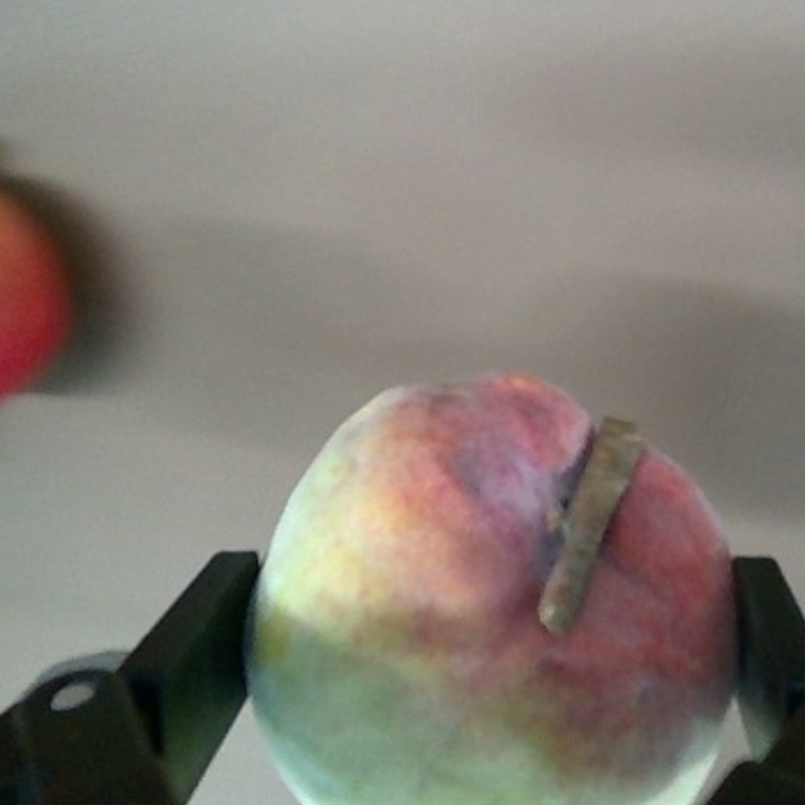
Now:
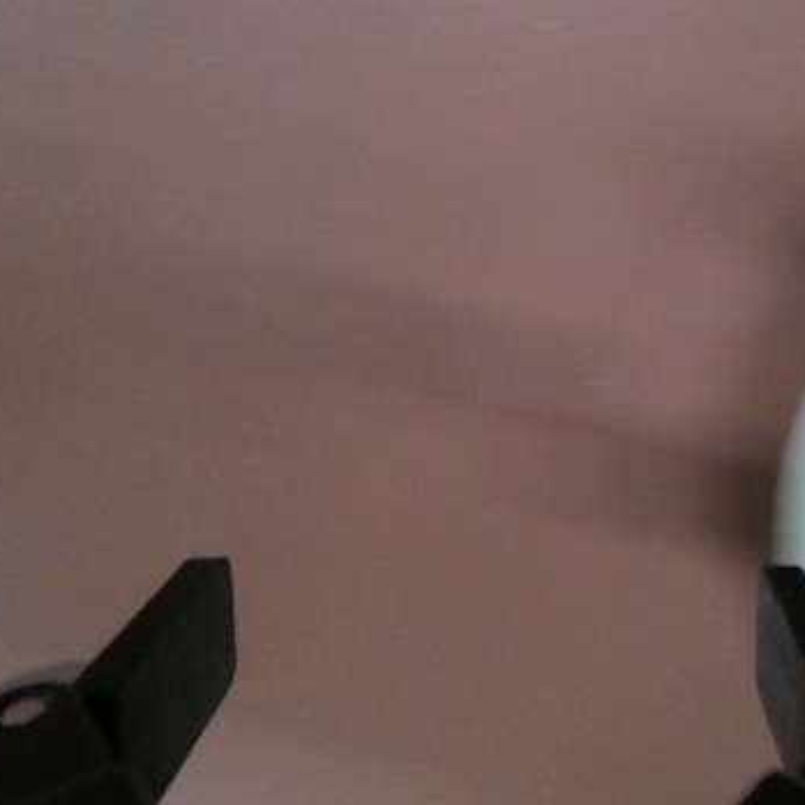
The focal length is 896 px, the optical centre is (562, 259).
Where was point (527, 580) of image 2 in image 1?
out of view
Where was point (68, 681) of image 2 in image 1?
on the gripper
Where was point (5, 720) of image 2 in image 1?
on the gripper
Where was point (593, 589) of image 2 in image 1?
out of view
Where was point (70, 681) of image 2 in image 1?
on the gripper
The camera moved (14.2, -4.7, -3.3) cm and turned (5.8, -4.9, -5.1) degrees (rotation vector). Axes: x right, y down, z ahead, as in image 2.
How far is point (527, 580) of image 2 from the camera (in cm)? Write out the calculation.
Same point in image 1: out of view, so can't triangulate
Depth by eye ≈ 27.2 cm
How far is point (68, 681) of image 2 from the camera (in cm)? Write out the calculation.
Same point in image 1: it moves with the camera, so can't triangulate
Depth by eye ≈ 11.3 cm
